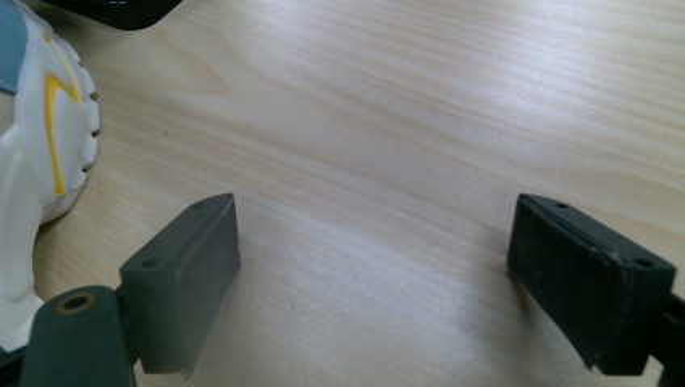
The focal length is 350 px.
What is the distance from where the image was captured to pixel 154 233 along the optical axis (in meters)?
0.109

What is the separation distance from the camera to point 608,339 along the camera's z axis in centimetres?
6.3

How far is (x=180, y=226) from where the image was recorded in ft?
0.243

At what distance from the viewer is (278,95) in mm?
136

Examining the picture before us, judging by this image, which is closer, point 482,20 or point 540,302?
point 540,302

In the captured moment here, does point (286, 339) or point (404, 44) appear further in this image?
point (404, 44)

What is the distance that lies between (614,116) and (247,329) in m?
0.147

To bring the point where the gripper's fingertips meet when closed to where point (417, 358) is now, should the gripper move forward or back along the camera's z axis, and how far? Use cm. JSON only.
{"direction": "back", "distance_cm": 2.0}

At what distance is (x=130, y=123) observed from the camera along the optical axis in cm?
13.0

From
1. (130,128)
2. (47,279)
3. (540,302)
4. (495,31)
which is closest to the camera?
(540,302)

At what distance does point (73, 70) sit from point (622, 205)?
0.198m

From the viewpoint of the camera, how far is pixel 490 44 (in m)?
0.149

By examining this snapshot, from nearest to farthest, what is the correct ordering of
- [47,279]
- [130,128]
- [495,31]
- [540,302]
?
[540,302]
[47,279]
[130,128]
[495,31]

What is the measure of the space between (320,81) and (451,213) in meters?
0.072

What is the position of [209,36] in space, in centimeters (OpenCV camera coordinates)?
(-5.8, -6.9, 15.3)

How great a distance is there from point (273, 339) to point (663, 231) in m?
0.122

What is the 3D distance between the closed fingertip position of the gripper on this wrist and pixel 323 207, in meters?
0.015

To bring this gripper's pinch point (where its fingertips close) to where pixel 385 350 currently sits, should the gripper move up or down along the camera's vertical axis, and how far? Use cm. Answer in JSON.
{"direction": "down", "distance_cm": 3.5}

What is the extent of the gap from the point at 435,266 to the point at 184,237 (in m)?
0.069

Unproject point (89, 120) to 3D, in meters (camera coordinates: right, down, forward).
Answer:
(-0.090, -0.026, 0.125)

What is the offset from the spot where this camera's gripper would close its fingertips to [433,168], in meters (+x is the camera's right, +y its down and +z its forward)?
(0.022, -0.015, 0.007)

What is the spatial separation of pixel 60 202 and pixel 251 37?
0.314 feet

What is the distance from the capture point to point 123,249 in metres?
0.107

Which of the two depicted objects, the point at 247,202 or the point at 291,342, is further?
the point at 247,202

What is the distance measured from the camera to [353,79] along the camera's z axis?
0.139 meters

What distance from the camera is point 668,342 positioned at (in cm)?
5.8

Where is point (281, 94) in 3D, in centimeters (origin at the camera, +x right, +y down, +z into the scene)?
(-2.3, -3.8, 13.6)
